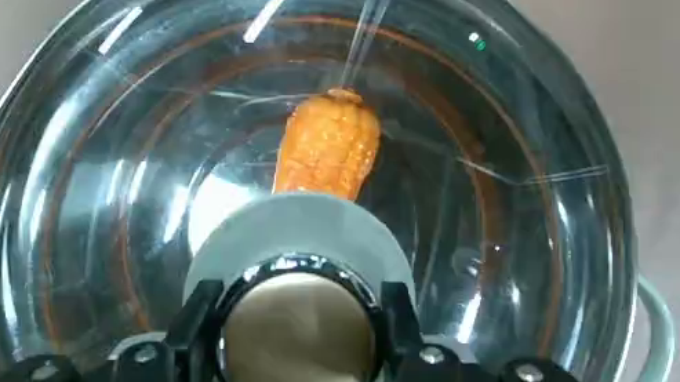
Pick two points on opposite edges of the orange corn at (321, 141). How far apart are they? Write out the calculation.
Real size ~ 4.2 cm
Endpoints: (282, 136), (379, 149)
Size in the image = sqrt((379 - 282)**2 + (149 - 136)**2) = 98 px
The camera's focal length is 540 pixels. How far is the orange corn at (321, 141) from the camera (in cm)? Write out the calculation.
Depth = focal length * real size / size in the image = 540 * 4.2 / 98 = 23.1 cm
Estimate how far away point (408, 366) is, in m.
0.10
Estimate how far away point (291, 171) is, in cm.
23.0
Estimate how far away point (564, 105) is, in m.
0.19
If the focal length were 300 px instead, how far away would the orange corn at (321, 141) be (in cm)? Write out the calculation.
Depth = focal length * real size / size in the image = 300 * 4.2 / 98 = 12.9 cm
